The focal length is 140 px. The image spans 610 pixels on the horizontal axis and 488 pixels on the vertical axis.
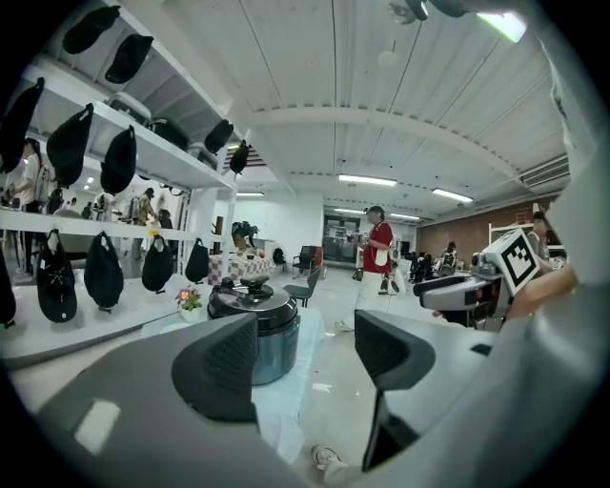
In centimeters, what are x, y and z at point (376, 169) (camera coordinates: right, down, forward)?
(159.6, -165.9, 288.0)

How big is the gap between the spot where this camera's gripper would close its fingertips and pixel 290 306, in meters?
0.283

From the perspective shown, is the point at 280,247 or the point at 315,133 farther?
the point at 280,247

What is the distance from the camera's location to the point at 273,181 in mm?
3931

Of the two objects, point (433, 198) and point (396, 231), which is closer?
point (433, 198)

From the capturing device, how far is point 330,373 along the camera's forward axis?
3.124 ft

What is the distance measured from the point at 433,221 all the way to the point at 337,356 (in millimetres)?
5674

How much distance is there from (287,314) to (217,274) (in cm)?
142.9

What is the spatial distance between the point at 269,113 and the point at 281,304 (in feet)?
8.119

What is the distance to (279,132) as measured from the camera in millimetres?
2158

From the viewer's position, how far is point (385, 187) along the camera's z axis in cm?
358.4

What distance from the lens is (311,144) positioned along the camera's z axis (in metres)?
2.435

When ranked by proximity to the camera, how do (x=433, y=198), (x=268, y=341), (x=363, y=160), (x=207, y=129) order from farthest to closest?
(x=433, y=198) > (x=363, y=160) > (x=207, y=129) > (x=268, y=341)

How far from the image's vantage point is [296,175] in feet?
12.327

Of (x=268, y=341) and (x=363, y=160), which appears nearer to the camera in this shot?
(x=268, y=341)

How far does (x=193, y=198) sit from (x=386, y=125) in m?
2.440

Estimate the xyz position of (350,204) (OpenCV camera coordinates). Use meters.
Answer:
(1.480, -1.279, 4.693)

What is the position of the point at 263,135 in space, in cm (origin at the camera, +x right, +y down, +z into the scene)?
(-77.2, -190.2, 217.5)

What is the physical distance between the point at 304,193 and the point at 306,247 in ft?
5.993

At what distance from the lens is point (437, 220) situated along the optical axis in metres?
4.198

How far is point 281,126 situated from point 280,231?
123.67 inches

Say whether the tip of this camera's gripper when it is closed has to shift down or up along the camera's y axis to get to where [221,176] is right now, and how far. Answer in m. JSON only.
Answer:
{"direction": "up", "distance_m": 0.518}

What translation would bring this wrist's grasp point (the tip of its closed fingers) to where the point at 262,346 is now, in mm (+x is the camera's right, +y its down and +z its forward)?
(-106, 180, 161)

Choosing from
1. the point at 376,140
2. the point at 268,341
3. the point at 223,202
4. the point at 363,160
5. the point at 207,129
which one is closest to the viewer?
the point at 268,341

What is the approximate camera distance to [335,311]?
7.309 feet

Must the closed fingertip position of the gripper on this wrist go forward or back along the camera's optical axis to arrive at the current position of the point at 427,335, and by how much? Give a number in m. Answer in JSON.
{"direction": "back", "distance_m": 0.068}

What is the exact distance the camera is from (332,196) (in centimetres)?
495.7
